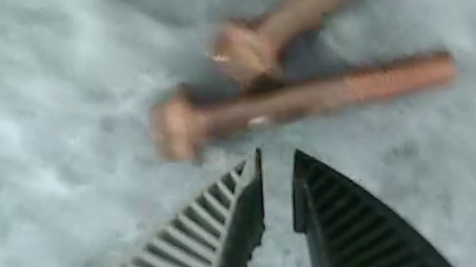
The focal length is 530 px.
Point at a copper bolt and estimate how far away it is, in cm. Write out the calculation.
Location: (184, 126)
Edges: (152, 132), (410, 57)
Size in the image = sqrt((410 - 152)^2 + (132 - 57)^2) = 269 px
Actual size: about 6.1 cm
Distance = focal length * actual size / size in the image = 530 * 6.1 / 269 = 12.0 cm
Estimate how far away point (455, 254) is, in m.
0.13
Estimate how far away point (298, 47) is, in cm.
11.9
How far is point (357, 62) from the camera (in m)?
0.12
